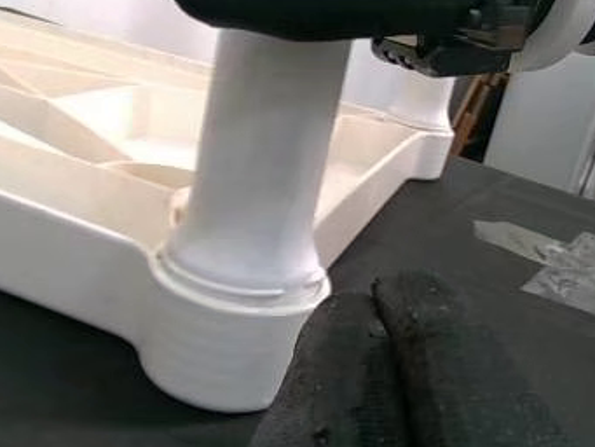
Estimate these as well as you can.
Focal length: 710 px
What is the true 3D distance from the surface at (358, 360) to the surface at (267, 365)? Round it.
roughly 6 in
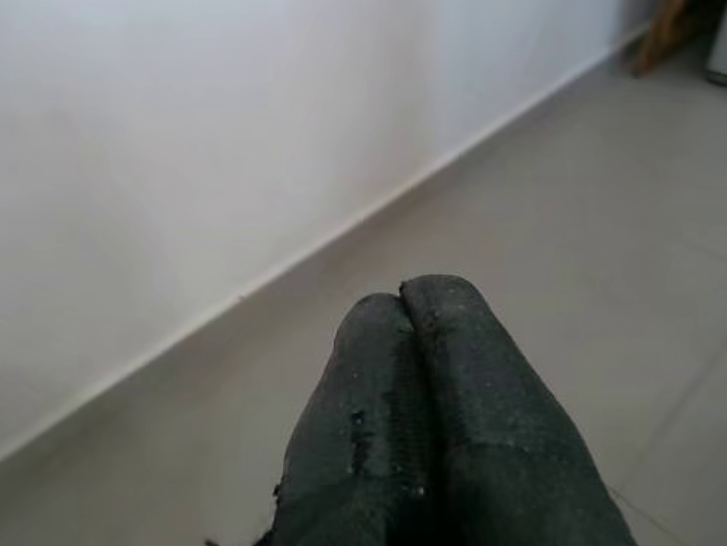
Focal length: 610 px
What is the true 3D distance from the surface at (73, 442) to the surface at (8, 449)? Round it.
roughly 3 in
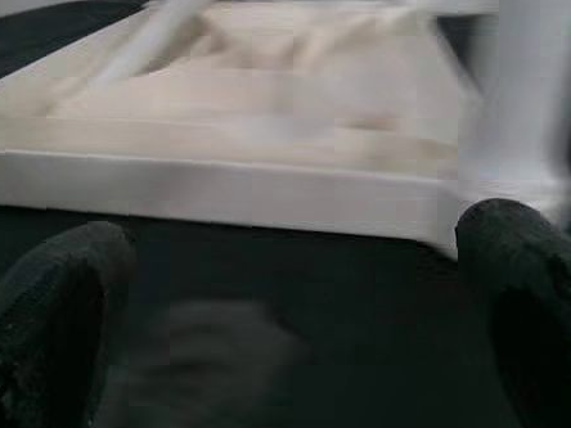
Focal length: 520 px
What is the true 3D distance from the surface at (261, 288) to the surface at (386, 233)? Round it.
roughly 3 in
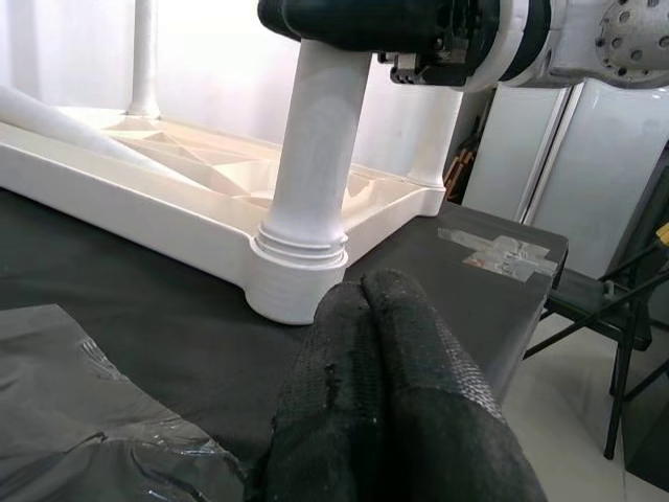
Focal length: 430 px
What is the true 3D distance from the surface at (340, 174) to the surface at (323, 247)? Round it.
roughly 2 in
